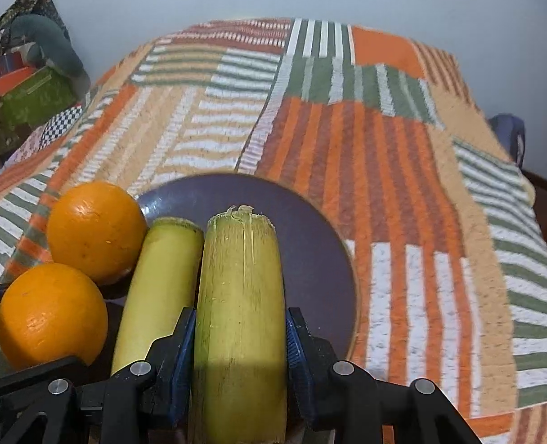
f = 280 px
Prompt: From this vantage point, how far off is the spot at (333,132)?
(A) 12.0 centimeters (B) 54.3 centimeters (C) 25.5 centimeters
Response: C

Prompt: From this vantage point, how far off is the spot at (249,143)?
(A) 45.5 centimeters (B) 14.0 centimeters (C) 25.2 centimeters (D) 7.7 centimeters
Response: C

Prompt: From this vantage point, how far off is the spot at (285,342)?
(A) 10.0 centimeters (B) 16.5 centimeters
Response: A

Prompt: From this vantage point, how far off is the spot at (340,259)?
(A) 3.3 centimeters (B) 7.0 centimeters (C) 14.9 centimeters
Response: C

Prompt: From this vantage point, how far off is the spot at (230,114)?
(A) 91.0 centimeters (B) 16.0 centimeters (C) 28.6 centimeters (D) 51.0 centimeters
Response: C

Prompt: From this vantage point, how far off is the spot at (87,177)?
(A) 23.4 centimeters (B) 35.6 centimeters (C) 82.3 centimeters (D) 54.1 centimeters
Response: A

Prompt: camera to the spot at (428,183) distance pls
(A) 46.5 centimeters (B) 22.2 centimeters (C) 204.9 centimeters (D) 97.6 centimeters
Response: B

